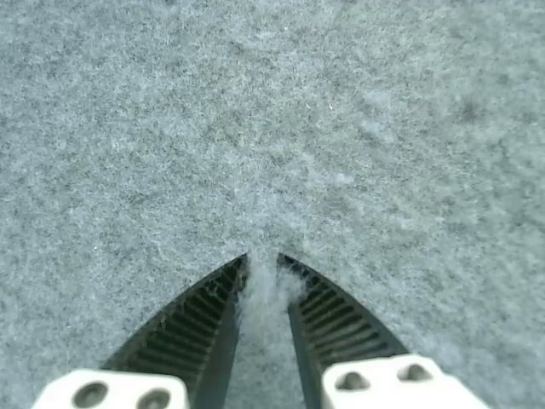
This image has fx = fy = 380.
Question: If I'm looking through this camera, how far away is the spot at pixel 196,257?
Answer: 14.9 centimeters from the camera.

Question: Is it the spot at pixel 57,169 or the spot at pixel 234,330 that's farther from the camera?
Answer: Farther: the spot at pixel 57,169

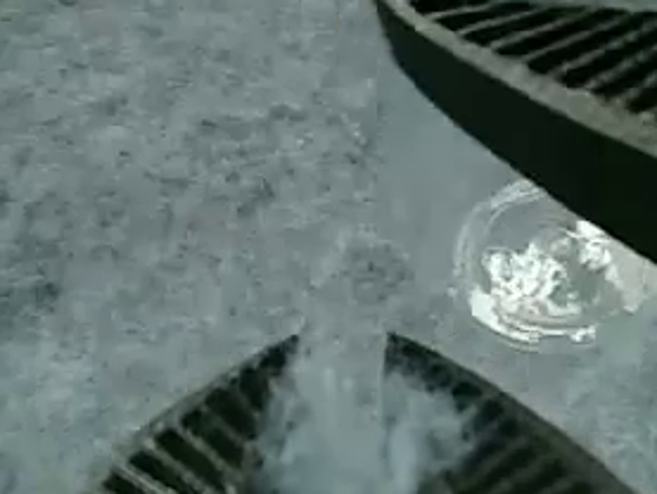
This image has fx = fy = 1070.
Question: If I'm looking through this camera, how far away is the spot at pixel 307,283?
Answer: 24.3 centimeters from the camera.

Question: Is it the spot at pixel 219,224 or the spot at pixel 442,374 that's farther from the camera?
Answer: Farther: the spot at pixel 219,224

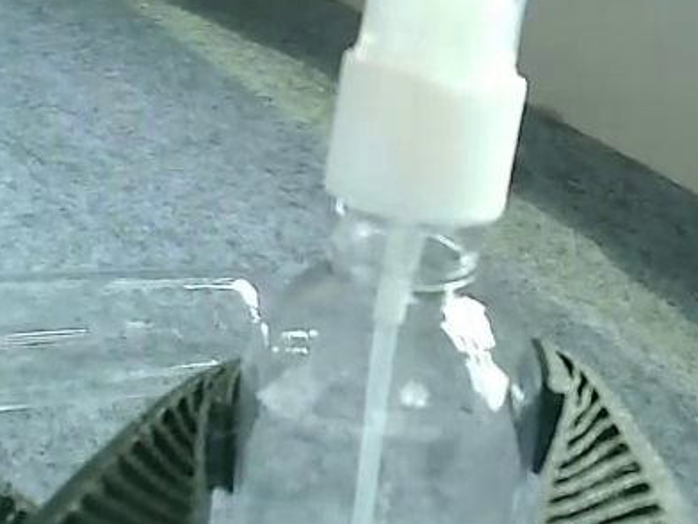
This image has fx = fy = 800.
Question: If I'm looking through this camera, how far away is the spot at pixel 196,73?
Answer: 45.2 centimeters from the camera.

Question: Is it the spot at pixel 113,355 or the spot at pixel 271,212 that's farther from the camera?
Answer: Farther: the spot at pixel 271,212

